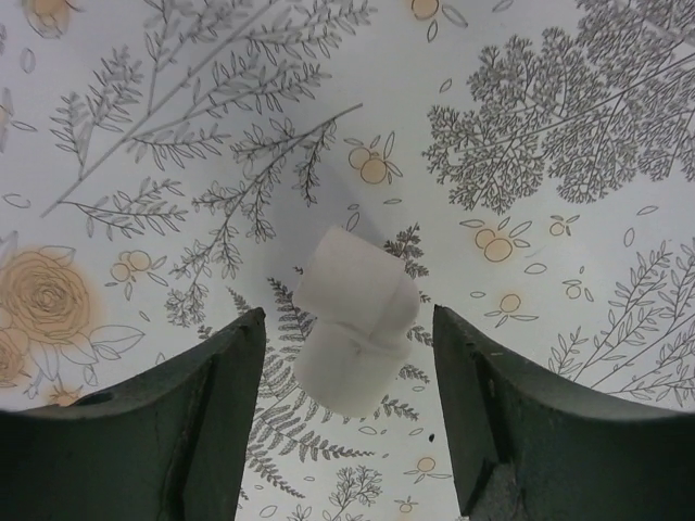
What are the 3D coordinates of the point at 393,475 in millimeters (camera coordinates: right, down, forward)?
(19, 103, 204)

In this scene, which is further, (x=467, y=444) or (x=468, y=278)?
(x=468, y=278)

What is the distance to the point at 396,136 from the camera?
0.533 ft

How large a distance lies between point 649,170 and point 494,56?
0.247 ft

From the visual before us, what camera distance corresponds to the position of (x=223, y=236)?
17.5 cm

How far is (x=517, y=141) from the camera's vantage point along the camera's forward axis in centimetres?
16.2

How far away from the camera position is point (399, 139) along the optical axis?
0.163 m

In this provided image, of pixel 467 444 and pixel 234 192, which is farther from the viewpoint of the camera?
pixel 234 192

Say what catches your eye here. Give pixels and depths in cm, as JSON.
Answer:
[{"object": "small white cylindrical pipe fitting", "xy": [353, 320], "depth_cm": 14.6}]

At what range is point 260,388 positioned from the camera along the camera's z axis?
19.4cm

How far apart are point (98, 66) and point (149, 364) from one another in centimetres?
12.5

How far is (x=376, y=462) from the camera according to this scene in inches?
7.97

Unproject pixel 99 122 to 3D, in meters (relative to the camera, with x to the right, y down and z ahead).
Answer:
(-0.099, -0.055, 0.165)

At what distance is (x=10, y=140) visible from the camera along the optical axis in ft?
0.550

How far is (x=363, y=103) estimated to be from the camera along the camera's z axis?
16.0 cm

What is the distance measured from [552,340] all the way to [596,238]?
4.7 cm

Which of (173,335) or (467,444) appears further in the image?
(173,335)

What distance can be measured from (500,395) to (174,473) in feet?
0.203
